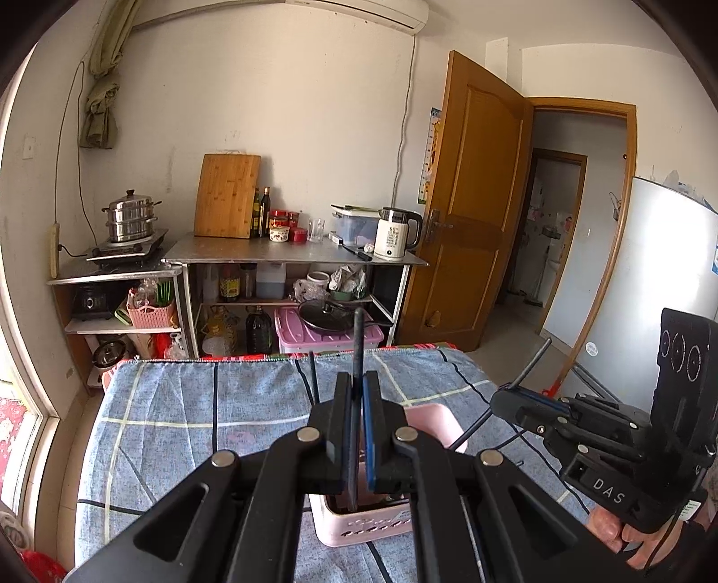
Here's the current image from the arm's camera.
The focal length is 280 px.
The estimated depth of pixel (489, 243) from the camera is 1586 mm.
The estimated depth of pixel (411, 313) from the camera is 1596 mm.
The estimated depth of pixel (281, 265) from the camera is 1394 mm.
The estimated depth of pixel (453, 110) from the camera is 1096 mm.
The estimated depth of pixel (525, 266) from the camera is 3191 mm.
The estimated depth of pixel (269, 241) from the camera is 1315 mm.
